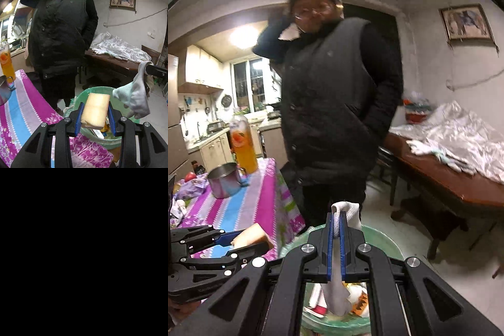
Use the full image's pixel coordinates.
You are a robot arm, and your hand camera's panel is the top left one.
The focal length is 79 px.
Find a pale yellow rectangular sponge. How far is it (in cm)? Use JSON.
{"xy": [95, 109], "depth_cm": 10.0}
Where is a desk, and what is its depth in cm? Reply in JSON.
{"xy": [30, 105], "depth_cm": 20.8}
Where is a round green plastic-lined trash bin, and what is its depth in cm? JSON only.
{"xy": [82, 94], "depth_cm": 30.4}
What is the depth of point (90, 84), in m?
1.301
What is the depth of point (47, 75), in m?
0.418
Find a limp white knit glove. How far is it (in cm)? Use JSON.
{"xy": [133, 98], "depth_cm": 15.8}
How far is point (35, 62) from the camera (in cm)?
36.3
